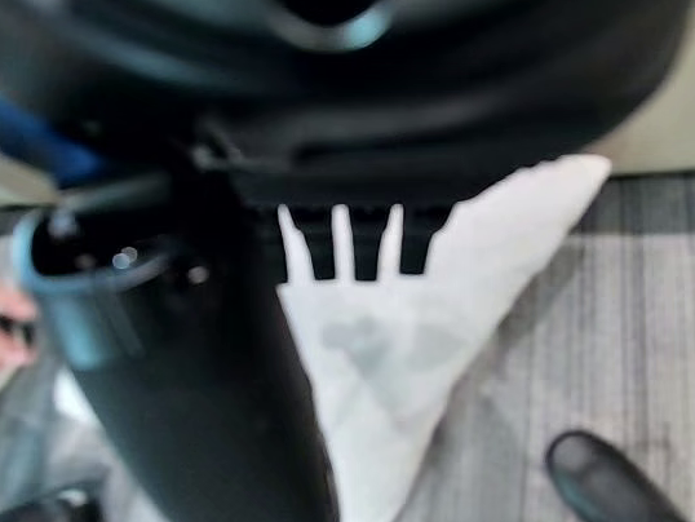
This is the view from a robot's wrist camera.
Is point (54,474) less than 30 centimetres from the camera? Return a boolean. false
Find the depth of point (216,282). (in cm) 6.6 centimetres
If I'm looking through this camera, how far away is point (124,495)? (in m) 0.472 metres
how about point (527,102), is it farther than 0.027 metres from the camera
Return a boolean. true
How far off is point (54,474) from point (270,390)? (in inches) 25.6 inches
